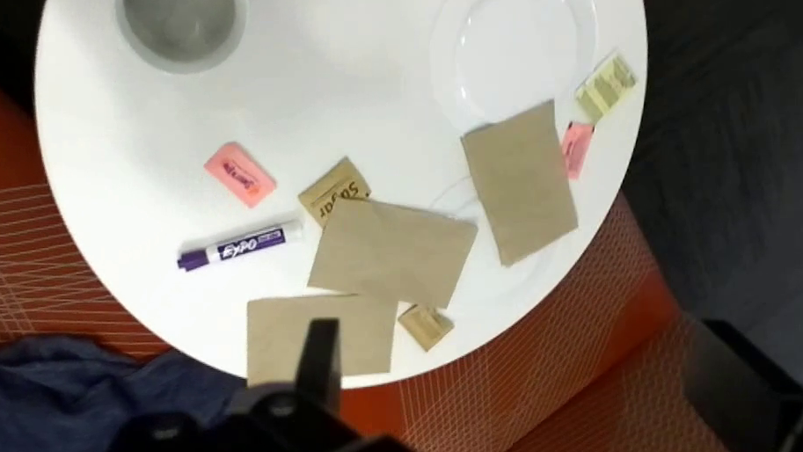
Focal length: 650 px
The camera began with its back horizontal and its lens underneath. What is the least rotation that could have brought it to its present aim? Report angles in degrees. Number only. 31
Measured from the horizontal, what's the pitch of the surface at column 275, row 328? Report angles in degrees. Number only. 1
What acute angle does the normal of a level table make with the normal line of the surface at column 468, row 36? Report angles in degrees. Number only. 1
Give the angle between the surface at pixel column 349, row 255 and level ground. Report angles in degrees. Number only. 0
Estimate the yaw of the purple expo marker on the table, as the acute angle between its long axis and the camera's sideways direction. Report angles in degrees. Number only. 8
